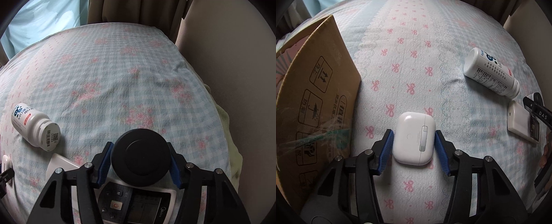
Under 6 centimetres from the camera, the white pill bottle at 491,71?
Nope
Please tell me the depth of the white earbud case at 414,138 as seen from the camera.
10.6 centimetres
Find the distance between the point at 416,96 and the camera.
13.2 centimetres
